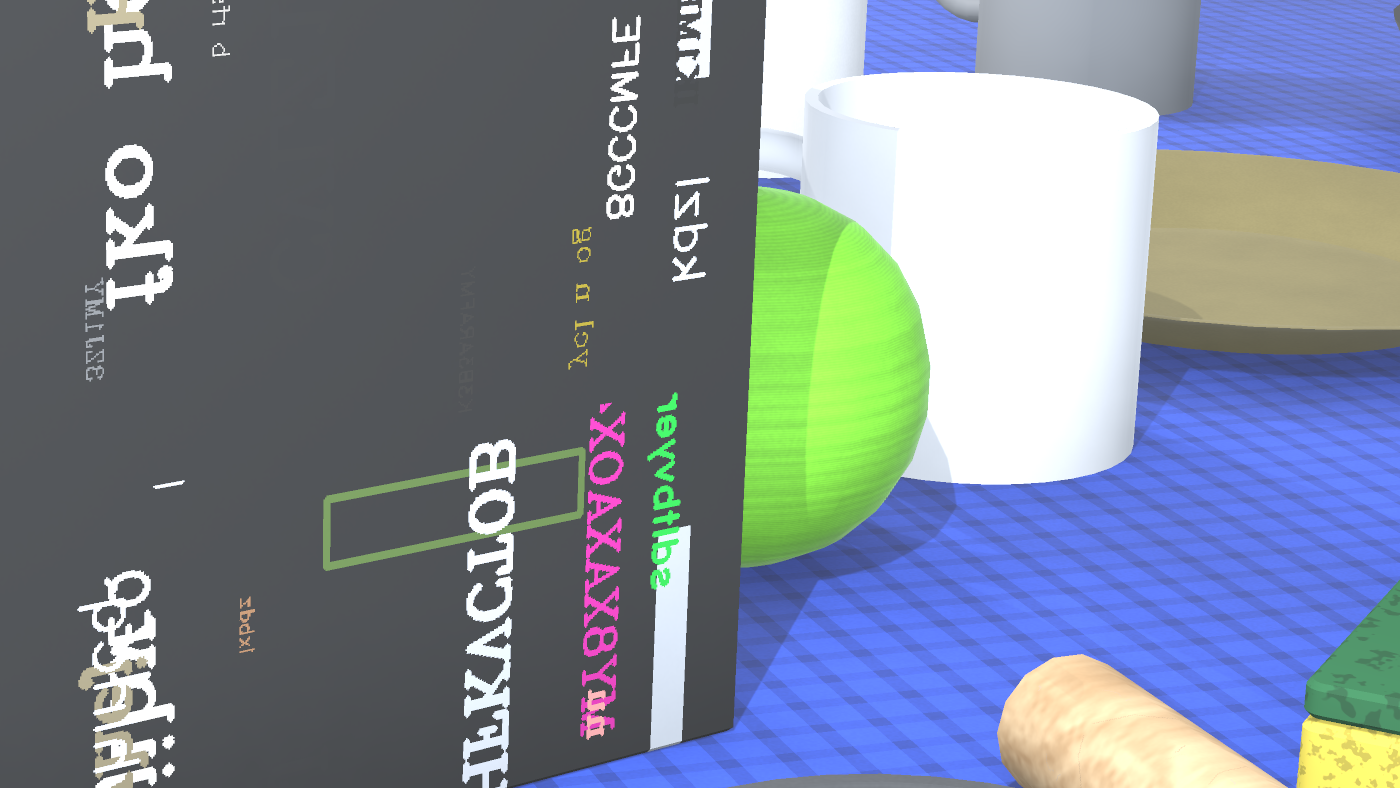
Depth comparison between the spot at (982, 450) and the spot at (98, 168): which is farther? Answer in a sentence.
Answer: Between the spot at (982, 450) and the spot at (98, 168), the object deeper in the scene is the spot at (982, 450).
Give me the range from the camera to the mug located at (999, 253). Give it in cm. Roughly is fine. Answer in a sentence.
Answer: Seen from the camera, the mug located at (999, 253) lies at a depth of 72 centimeters.
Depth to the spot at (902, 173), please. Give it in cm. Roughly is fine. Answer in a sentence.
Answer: The camera's distance to the spot at (902, 173) comes out to 72 centimeters.
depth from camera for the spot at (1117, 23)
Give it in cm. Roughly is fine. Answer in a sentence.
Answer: Relative to the camera, the spot at (1117, 23) sits at a depth of 114 centimeters.
